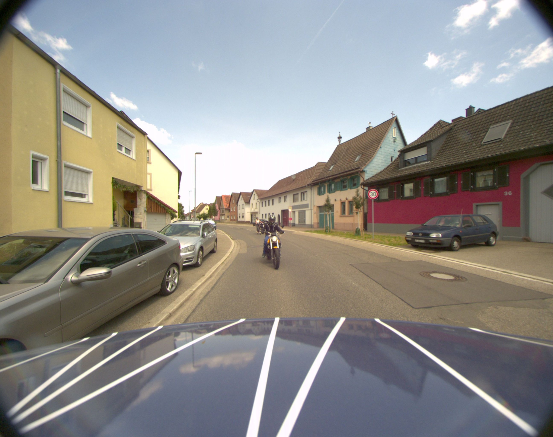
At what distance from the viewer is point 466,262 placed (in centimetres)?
634

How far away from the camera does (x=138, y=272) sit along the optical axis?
123 inches

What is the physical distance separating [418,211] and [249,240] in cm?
1260

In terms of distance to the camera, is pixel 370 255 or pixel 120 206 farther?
pixel 120 206

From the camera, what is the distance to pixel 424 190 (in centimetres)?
1356

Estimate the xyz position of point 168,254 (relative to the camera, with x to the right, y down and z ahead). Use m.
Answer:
(-2.25, 0.70, 4.02)

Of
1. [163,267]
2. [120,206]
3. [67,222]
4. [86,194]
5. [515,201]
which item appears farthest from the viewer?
[120,206]

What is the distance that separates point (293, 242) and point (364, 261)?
641 cm

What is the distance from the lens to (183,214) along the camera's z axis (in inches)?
2084

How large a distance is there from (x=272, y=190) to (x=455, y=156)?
106 feet

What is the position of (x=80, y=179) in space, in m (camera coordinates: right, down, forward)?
(-7.91, -1.66, 7.80)

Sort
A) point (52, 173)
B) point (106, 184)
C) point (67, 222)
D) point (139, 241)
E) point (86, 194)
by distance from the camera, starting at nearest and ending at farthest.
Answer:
point (139, 241) < point (52, 173) < point (67, 222) < point (86, 194) < point (106, 184)

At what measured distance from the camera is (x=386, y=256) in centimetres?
767

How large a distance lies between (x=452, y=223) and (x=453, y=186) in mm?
3967

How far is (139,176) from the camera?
1162cm

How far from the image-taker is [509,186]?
386 inches

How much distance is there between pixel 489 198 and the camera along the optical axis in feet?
34.5

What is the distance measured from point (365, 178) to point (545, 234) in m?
11.5

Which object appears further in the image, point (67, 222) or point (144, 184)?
point (144, 184)

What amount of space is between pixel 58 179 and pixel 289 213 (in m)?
28.1

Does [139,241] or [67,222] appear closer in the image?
[139,241]

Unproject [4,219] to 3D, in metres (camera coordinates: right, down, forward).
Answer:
(-7.51, -0.05, 5.34)

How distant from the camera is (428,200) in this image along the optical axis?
13309mm
